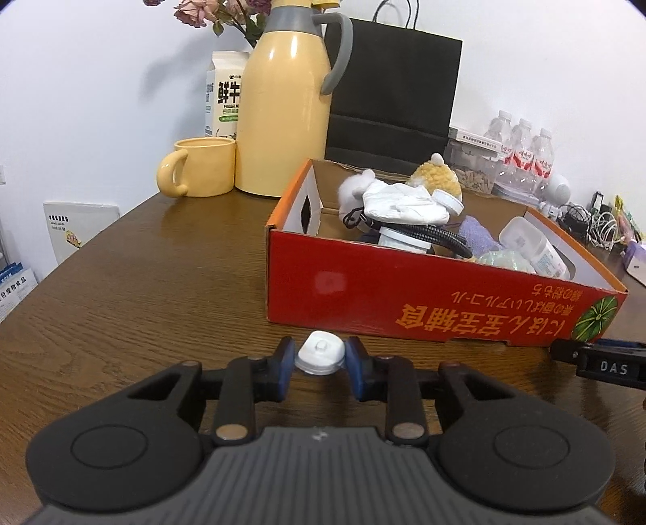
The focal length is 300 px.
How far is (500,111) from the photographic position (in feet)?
1.690

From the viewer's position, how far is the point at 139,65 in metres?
0.527

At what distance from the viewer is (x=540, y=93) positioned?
489 mm

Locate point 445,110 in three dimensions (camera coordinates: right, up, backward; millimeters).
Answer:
(226, 291, -459)

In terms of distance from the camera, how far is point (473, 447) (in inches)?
1.94

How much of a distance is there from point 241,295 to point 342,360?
115mm

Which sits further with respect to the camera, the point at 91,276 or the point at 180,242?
the point at 180,242

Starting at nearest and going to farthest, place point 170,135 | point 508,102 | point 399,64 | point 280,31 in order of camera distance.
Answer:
point 280,31, point 399,64, point 508,102, point 170,135

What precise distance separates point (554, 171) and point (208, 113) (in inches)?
32.34

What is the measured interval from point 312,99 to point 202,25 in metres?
0.243

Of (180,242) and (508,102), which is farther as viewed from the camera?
(508,102)

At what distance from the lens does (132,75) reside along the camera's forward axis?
540mm

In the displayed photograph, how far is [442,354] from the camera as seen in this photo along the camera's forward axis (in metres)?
0.195

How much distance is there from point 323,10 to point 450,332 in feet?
1.450

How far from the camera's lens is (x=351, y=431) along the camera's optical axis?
0.198 ft

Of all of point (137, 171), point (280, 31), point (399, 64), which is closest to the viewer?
point (280, 31)

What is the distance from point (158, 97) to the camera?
57.6 cm

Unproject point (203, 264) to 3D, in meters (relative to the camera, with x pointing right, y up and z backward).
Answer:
(-0.107, 0.005, -0.259)

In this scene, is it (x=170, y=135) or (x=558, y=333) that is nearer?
(x=558, y=333)

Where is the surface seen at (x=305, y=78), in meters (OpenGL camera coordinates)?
(-0.021, 0.256, -0.346)

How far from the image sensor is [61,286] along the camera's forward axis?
0.199 metres

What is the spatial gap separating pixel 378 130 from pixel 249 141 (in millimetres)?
242

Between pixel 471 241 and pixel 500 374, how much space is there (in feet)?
0.484
